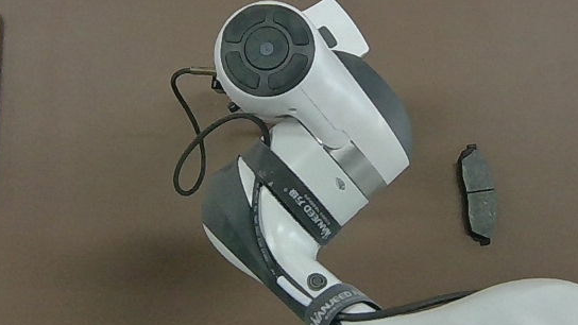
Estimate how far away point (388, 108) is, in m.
0.56
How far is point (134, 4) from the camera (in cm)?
89.5
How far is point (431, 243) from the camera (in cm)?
86.1
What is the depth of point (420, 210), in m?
0.86
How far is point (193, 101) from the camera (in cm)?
88.3
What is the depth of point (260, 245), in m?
0.54
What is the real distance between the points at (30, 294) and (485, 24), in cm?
62.8
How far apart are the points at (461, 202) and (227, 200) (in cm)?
38.9
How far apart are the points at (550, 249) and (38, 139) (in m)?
0.62
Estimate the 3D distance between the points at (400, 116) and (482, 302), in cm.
16.8
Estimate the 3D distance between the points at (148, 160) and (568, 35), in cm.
53.4
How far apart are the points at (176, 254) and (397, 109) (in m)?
0.41
